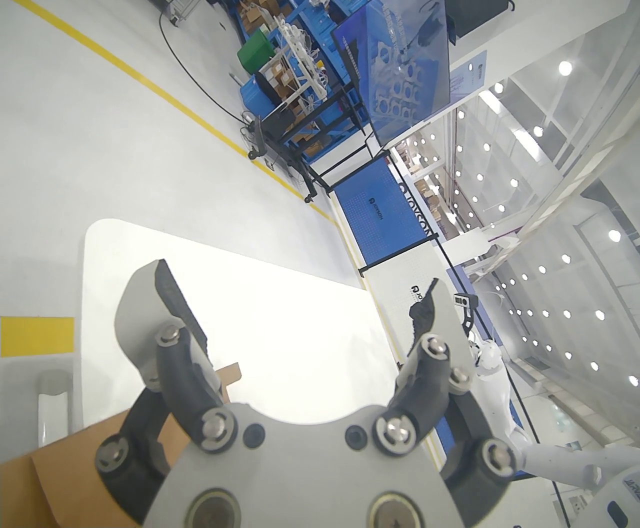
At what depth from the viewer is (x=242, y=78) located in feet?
9.70

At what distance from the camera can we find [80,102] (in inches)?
36.63

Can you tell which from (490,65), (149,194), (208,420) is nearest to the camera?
(208,420)

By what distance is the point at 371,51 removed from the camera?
5.649 feet

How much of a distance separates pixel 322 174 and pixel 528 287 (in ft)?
18.65

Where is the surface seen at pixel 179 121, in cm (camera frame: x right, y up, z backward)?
(-80.5, 93.7, -147.9)

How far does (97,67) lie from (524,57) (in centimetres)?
417.8

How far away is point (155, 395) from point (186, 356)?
2.3 cm

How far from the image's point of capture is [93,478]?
0.15 meters

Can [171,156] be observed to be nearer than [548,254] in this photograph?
Yes

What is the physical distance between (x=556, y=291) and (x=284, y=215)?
605.0cm

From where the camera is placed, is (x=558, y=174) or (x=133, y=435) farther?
(x=558, y=174)

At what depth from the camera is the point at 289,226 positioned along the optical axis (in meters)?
2.20

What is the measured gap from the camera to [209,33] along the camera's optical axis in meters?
2.69

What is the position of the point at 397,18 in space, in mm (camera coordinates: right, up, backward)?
(643, 1748, -1543)

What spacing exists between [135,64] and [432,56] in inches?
86.75

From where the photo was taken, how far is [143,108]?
124.4 centimetres

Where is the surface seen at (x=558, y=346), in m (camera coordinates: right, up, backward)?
(5.664, -1.751, -4.955)

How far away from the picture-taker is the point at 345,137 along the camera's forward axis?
3.14m

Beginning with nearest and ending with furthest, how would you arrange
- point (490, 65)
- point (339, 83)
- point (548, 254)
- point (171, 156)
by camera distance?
point (171, 156) < point (339, 83) < point (490, 65) < point (548, 254)

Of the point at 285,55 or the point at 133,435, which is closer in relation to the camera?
the point at 133,435

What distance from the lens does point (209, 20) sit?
9.652 ft

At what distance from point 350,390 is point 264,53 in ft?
13.60
